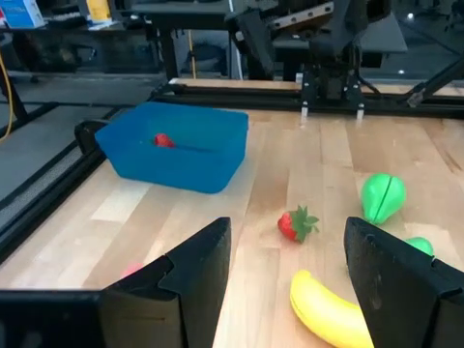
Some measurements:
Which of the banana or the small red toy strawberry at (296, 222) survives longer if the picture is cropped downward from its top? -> the banana
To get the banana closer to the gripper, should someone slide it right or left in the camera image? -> left
